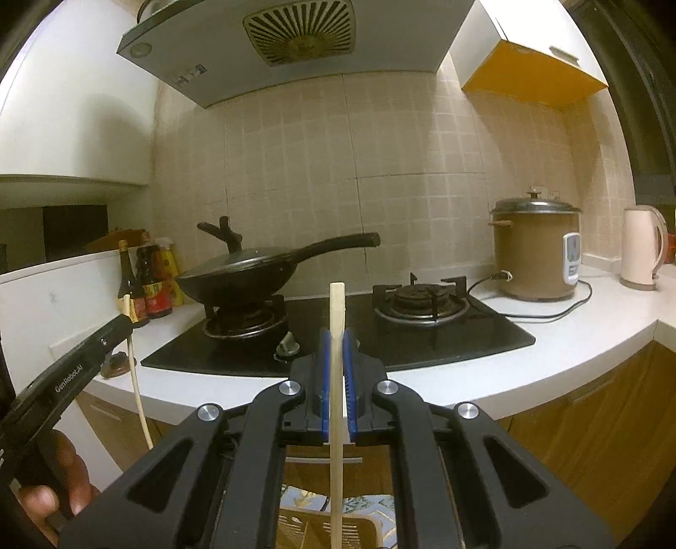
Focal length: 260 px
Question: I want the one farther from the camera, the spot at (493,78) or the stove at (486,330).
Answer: spot at (493,78)

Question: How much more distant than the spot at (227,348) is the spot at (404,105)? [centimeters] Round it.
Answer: 26

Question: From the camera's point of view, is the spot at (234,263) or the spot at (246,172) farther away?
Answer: spot at (246,172)

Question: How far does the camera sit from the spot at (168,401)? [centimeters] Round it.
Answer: 29

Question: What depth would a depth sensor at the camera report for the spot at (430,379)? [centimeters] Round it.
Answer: 31

